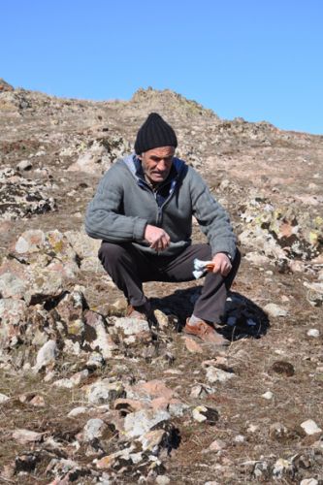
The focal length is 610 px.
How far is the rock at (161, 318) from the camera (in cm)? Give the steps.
Opposite edges: (157, 309), (164, 329)
True size ≈ 22.2 cm
Apparent size = √((164 - 157)² + (329 - 309)²) = 21 px
Distance from the camera = focal length · true size / apparent size = 610 · 22.2 / 21 = 644.9 cm
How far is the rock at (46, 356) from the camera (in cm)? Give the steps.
Opposite edges: (50, 339), (39, 372)
True size ≈ 29.9 cm
Apparent size = √((50 - 39)² + (372 - 339)²) = 35 px
Distance from the camera = focal length · true size / apparent size = 610 · 29.9 / 35 = 521.1 cm
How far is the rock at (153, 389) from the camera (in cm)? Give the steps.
Opposite edges: (132, 389), (172, 391)
True size ≈ 31.5 cm
Apparent size = √((172 - 132)² + (391 - 389)²) = 40 px
Distance from the camera = focal length · true size / apparent size = 610 · 31.5 / 40 = 480.4 cm
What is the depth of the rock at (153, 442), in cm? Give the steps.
Opposite edges: (140, 440), (163, 440)
True size ≈ 14.7 cm
Apparent size = 163 - 140 = 23 px
Distance from the camera = focal length · true size / apparent size = 610 · 14.7 / 23 = 389.9 cm
